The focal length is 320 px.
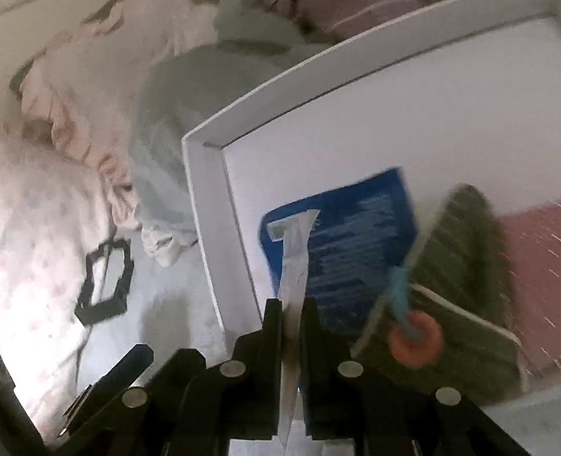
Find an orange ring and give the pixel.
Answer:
(416, 334)

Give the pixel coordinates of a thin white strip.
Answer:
(298, 260)

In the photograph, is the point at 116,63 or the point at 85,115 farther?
the point at 116,63

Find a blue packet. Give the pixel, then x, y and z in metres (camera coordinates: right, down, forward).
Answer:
(357, 234), at (0.043, 0.004, 0.172)

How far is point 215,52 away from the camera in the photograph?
0.917ft

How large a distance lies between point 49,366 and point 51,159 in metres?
0.39

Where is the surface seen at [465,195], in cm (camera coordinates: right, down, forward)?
(7.8, -1.4, 11.6)

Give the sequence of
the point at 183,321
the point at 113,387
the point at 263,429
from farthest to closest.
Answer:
the point at 183,321 > the point at 113,387 > the point at 263,429

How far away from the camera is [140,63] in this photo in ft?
2.04

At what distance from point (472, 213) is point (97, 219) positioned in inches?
22.98

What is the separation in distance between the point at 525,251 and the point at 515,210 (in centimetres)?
2.9

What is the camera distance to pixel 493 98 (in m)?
0.13

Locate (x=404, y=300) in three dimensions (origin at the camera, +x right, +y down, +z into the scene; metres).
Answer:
(0.052, 0.031, 0.123)

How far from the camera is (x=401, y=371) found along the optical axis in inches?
4.62

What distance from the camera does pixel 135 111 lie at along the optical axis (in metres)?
0.28

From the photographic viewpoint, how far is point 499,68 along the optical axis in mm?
124

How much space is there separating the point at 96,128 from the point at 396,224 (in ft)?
1.96

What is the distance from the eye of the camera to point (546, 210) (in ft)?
0.34

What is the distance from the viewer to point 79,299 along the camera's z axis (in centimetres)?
42.4

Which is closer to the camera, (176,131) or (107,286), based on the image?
(176,131)
